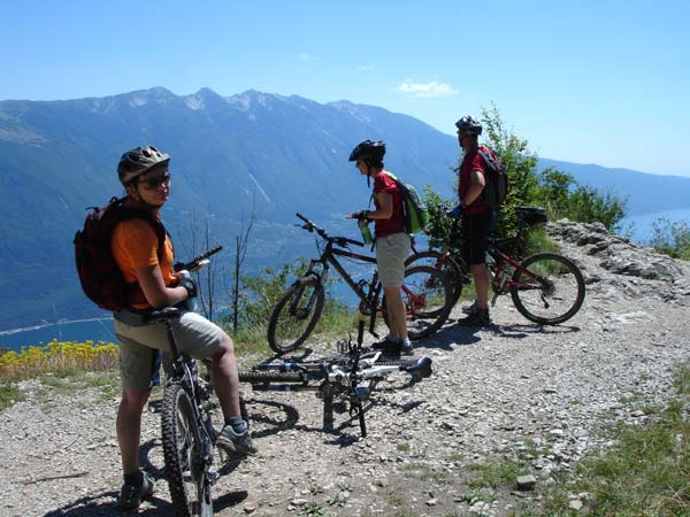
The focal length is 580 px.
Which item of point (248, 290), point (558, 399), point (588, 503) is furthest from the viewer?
point (248, 290)

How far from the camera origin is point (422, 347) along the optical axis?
291 inches

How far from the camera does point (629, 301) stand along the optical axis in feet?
30.8

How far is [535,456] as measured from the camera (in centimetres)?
438

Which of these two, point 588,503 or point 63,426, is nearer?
point 588,503

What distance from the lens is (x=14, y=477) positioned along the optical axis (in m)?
4.79

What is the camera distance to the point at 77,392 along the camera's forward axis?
262 inches

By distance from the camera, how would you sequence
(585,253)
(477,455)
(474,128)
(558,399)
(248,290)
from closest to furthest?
1. (477,455)
2. (558,399)
3. (474,128)
4. (585,253)
5. (248,290)

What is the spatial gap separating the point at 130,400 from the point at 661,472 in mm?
3535

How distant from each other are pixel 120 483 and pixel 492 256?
556cm

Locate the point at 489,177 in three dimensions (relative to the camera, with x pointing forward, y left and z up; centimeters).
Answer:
(752, -188, 106)

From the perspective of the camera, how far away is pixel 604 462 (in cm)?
408

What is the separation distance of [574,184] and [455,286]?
51.8 ft

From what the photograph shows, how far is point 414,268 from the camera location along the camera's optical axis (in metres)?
7.82

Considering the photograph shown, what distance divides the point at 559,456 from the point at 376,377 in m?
1.95

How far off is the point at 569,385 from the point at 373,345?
224cm

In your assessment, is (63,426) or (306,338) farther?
(306,338)

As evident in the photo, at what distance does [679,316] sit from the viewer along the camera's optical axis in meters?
8.55

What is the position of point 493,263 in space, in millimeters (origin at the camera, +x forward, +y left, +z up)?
(8234, -2122, -74)

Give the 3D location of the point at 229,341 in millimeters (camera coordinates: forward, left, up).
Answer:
(4047, 809, -584)

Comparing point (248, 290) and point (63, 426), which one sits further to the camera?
point (248, 290)

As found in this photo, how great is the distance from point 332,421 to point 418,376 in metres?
1.03

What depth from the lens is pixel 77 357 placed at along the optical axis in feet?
26.5
